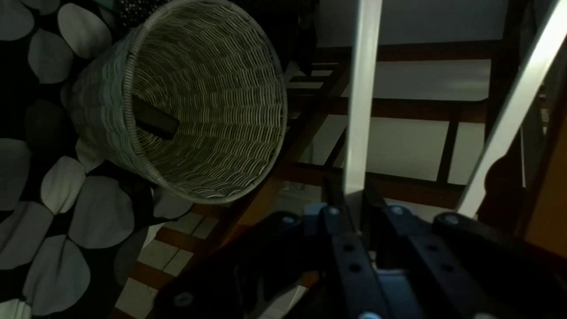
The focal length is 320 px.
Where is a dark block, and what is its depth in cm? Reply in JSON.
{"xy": [154, 119], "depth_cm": 59.9}
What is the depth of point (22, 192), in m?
0.467
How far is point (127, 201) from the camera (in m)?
0.563
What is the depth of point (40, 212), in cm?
48.7
